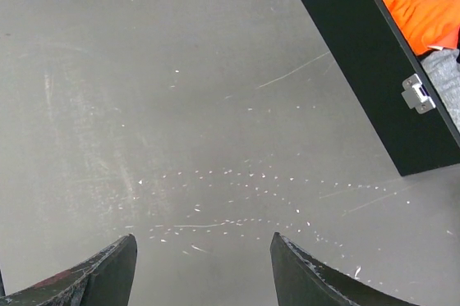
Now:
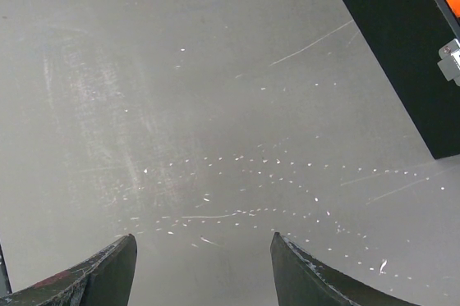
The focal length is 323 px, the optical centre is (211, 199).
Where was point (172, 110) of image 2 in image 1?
[167, 126]
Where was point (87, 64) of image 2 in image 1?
[86, 81]
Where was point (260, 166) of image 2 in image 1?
[247, 179]
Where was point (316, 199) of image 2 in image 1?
[298, 211]
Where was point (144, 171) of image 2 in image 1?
[139, 182]
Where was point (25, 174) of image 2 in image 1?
[23, 183]
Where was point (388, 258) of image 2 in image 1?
[361, 264]
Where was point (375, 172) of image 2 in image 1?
[350, 187]
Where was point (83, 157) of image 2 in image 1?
[80, 167]
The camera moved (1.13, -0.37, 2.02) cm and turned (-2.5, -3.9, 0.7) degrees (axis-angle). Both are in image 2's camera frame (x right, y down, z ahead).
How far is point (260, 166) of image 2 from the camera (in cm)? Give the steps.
Match in image 1: (247, 179)
Lens distortion: small
With the camera's turn undone = (247, 179) rotated by (2.5, 3.9, -0.7) degrees = (269, 164)
Shift in x = 269 − 260 = 9 px, too small to triangulate
Estimated depth ≈ 27.8 cm
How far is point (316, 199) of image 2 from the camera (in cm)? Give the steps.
Match in image 1: (298, 211)
Lens distortion: small
With the camera's turn undone = (298, 211) rotated by (2.5, 3.9, -0.7) degrees = (322, 196)
Shift in x = 322 − 316 = 6 px, too small to triangulate
Estimated depth ≈ 27.8 cm
